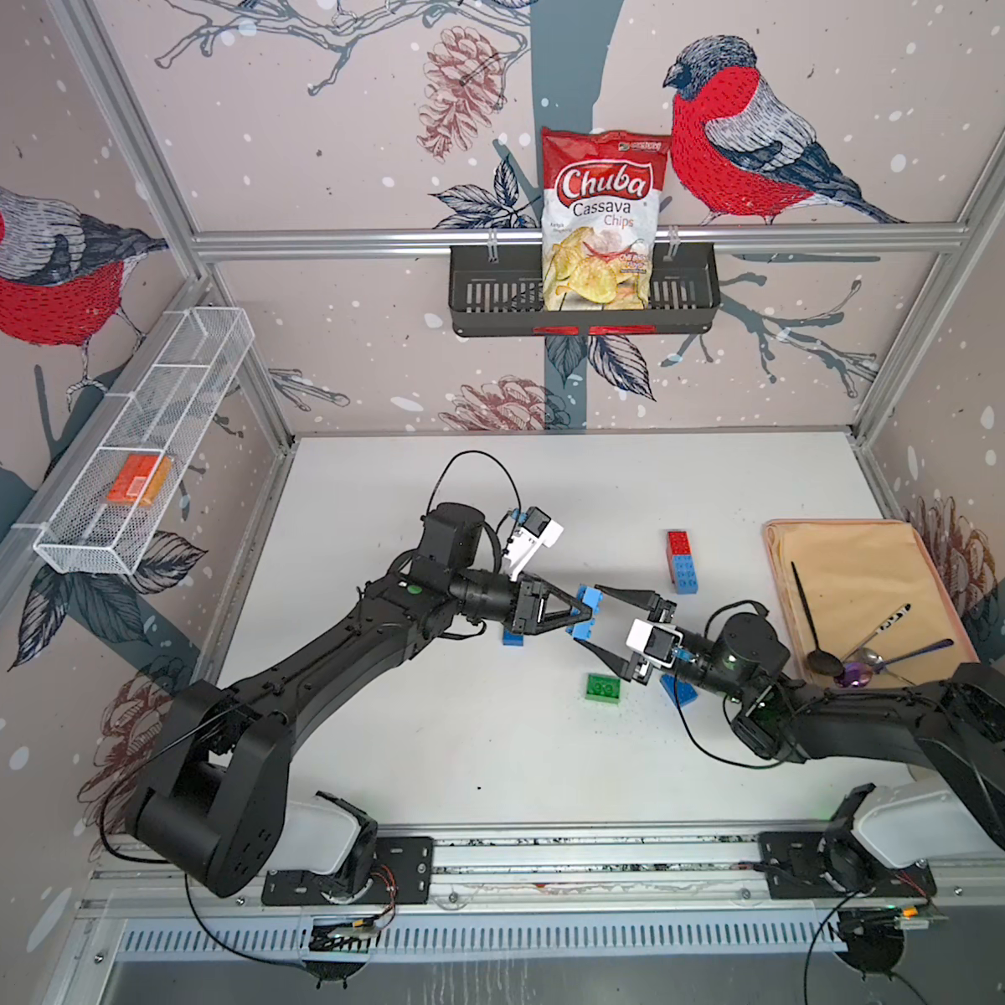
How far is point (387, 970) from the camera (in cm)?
69.2
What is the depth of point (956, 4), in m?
0.75
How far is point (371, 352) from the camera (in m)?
1.14
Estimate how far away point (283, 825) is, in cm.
46.6
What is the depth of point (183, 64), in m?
0.78
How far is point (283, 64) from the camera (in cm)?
79.2
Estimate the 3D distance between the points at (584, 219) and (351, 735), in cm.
81.1
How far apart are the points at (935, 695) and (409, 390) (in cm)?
98.6
